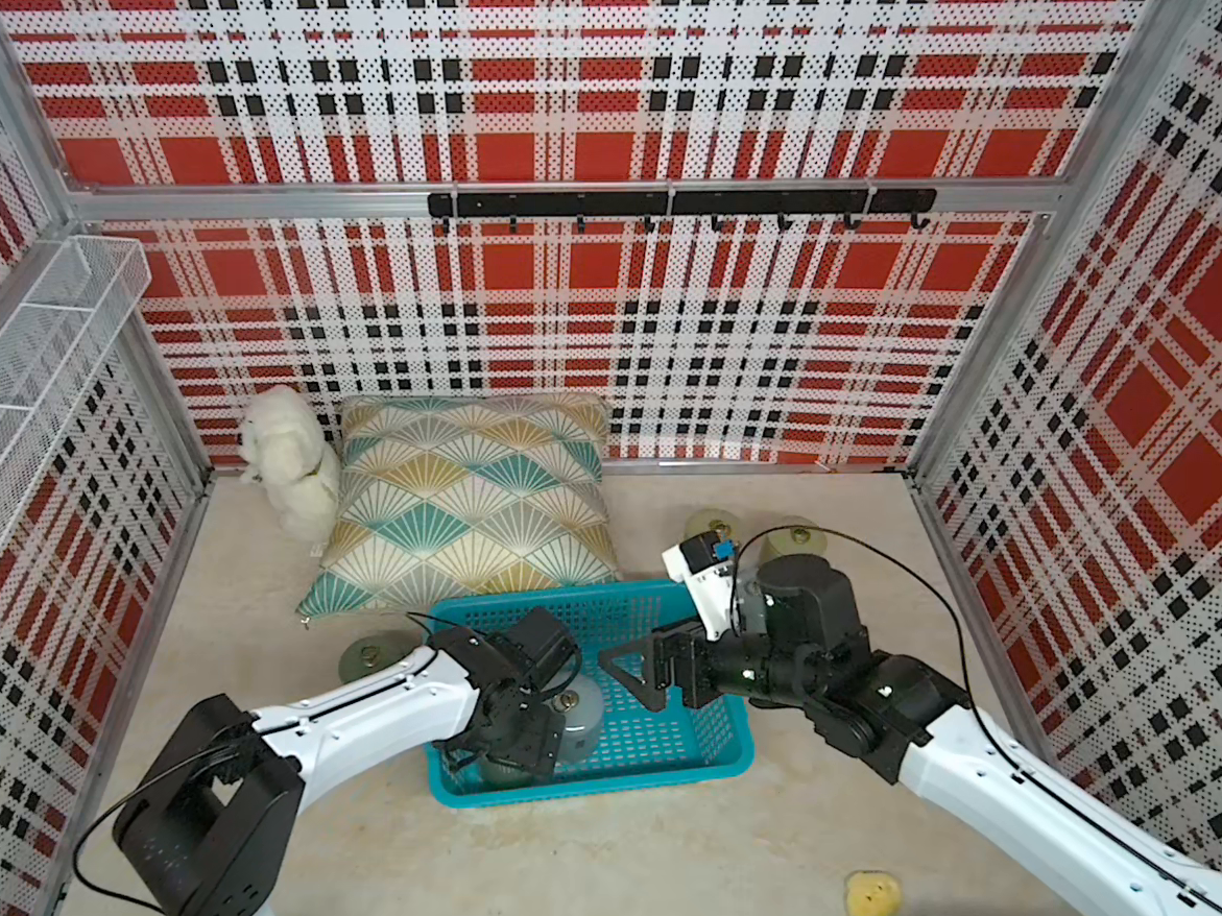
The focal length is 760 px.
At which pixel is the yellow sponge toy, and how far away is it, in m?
(870, 896), 0.801 m
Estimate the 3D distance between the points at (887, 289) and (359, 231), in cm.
71.2
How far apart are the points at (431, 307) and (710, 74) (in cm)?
44.8
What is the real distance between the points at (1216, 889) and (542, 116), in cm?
88.2
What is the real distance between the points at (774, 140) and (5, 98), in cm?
84.0
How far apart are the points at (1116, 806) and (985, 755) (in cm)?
56.1
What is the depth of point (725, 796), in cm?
90.3
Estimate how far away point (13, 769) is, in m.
0.840
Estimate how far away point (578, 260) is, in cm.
100.8
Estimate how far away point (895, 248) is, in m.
0.990
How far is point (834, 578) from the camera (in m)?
0.574
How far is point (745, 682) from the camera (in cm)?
64.4
